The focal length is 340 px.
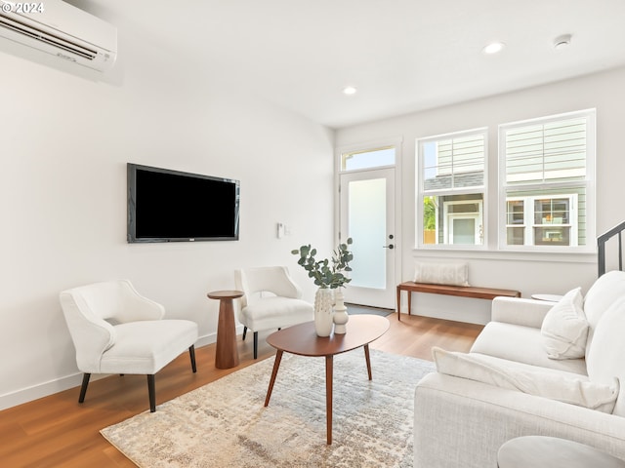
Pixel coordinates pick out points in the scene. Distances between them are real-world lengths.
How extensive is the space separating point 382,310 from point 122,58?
13.8 feet

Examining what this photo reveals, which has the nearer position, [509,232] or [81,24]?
[81,24]

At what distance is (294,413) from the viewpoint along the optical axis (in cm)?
209

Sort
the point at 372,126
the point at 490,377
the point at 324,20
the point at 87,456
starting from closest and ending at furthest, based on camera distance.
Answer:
1. the point at 490,377
2. the point at 87,456
3. the point at 324,20
4. the point at 372,126

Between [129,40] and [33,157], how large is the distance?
4.04ft

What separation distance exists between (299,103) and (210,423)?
357 cm

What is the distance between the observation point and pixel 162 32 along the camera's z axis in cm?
272

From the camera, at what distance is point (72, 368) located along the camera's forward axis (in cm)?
249

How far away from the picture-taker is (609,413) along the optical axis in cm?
105

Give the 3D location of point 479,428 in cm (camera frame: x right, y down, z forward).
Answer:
(53, 62, 107)

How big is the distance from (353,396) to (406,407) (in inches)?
14.0

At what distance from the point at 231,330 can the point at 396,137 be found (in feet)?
11.2

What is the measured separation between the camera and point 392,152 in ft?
15.9

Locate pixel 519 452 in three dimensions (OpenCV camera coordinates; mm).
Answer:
(489, 519, 803)

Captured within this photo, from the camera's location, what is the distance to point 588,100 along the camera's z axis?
138 inches

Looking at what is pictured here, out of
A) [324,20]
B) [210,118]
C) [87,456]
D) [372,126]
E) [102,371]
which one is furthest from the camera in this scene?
[372,126]

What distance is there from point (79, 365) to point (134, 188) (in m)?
1.38

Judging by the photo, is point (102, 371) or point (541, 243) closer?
point (102, 371)

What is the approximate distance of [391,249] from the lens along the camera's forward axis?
4.85m

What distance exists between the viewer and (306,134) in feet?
15.6

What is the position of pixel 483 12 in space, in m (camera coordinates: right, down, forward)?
(1.25, -1.62, 2.47)

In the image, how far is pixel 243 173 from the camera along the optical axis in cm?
382

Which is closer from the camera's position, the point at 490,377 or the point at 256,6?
the point at 490,377
